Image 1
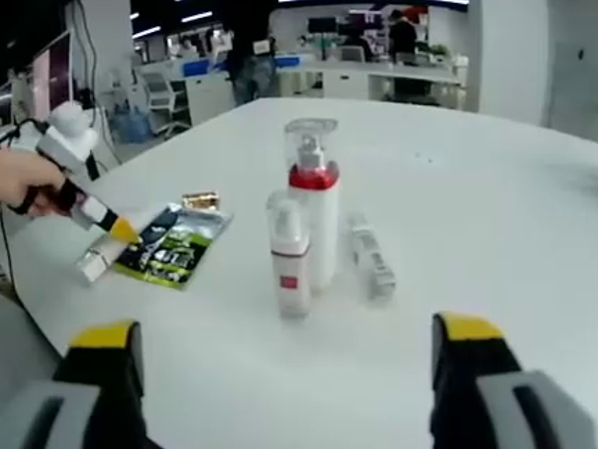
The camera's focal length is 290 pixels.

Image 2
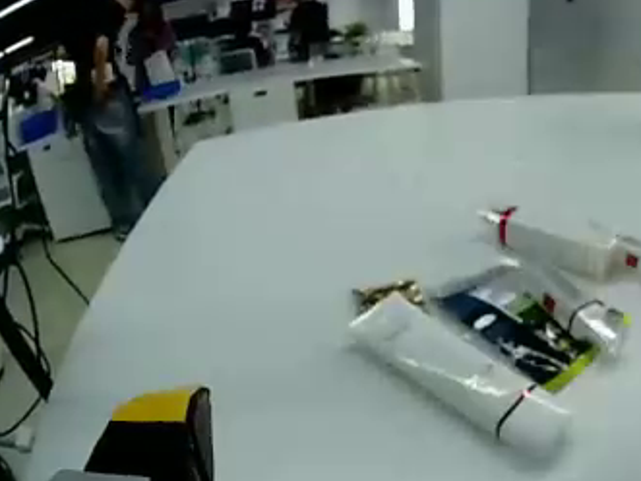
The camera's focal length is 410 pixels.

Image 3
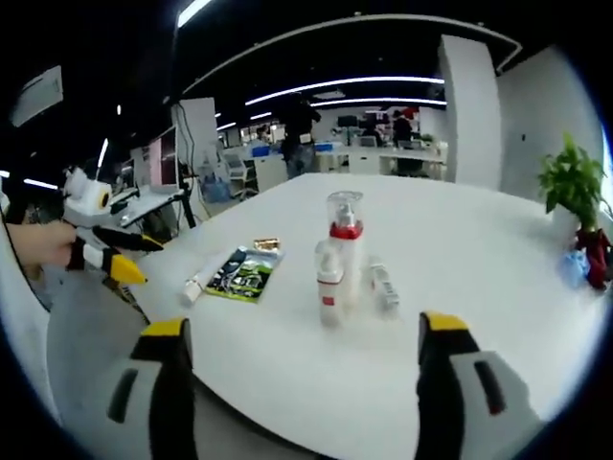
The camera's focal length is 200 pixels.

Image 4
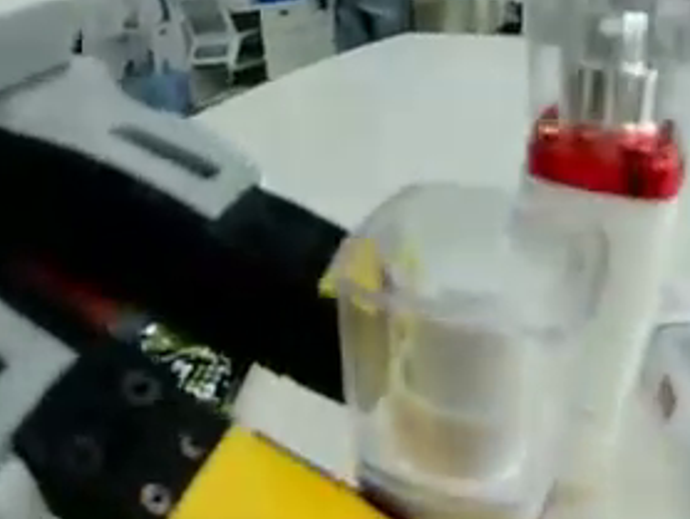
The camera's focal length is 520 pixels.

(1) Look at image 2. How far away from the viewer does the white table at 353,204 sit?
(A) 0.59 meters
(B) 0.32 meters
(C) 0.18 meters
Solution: (A)
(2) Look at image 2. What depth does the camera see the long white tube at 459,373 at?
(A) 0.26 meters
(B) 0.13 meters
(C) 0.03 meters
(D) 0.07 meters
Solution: (A)
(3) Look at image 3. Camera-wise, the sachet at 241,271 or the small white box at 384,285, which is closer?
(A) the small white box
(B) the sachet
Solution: (A)
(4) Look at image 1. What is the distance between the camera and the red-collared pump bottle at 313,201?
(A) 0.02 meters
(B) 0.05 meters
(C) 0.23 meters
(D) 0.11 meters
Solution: (C)
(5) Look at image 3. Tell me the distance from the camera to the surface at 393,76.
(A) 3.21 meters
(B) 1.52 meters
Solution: (A)
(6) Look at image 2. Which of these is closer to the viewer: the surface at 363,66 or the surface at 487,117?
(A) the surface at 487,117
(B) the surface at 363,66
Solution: (A)
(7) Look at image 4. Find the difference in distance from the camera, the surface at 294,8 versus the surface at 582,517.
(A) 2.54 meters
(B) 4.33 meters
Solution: (A)
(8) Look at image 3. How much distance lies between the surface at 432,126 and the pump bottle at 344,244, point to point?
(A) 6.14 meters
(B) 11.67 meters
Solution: (A)
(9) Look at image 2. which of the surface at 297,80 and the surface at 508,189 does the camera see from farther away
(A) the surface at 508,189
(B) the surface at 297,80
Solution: (B)
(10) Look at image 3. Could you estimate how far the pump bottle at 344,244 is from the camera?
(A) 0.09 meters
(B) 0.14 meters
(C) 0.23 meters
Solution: (C)
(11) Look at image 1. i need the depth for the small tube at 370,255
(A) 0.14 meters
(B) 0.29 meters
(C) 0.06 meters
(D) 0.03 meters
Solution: (B)
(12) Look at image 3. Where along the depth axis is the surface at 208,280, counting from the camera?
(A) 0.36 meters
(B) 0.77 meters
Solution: (A)
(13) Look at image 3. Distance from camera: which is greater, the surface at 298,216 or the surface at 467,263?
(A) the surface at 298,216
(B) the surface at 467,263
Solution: (A)
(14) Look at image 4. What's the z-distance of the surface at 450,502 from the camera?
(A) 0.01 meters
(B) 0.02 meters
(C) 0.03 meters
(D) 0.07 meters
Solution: (D)
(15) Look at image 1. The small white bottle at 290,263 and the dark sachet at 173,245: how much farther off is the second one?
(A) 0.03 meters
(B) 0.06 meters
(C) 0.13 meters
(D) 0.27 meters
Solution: (C)
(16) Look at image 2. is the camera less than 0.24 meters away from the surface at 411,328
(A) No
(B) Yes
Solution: (A)
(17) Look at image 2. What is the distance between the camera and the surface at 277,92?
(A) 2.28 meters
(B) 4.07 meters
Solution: (A)
